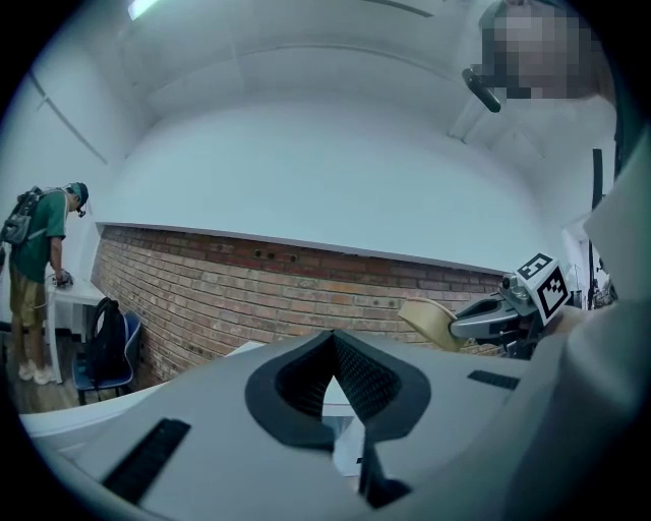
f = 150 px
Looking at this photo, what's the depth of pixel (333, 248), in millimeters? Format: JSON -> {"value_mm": 715}
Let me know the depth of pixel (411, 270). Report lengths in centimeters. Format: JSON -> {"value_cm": 80.5}
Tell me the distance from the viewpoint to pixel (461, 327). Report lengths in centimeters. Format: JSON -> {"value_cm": 16.9}
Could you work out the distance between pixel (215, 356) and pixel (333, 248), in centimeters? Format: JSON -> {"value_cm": 84.1}
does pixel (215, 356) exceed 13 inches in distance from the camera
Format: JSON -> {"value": true}
